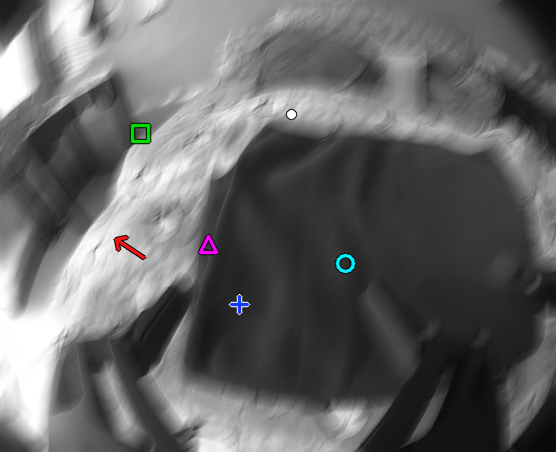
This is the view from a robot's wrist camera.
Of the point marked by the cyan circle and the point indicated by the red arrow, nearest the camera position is the point marked by the cyan circle.
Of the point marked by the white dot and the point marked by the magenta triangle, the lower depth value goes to the point marked by the magenta triangle.
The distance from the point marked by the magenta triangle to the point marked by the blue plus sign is six centimetres.
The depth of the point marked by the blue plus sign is fourteen centimetres.
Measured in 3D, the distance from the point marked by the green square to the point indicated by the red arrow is one hundred sixty-one centimetres.
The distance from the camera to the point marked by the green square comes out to one hundred thirty-three centimetres.
